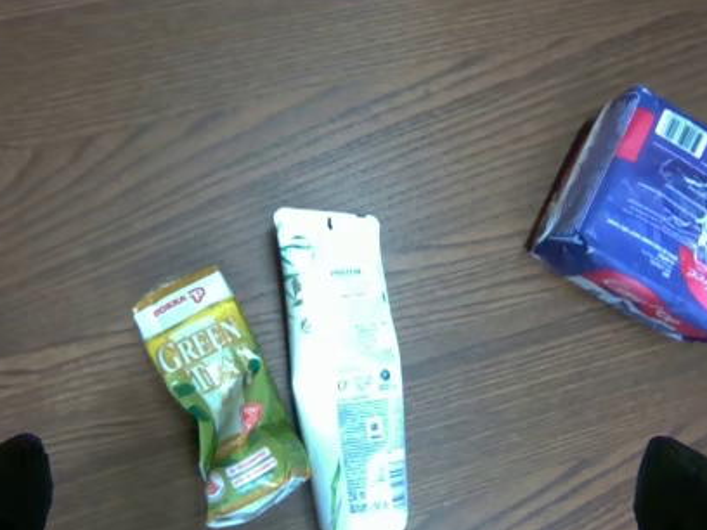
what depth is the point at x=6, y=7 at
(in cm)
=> 35.1 cm
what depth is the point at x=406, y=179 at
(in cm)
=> 37.6 cm
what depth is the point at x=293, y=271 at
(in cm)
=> 31.8 cm
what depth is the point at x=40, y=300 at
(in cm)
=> 32.9 cm
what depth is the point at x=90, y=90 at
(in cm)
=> 35.2 cm
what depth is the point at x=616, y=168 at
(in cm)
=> 33.8 cm
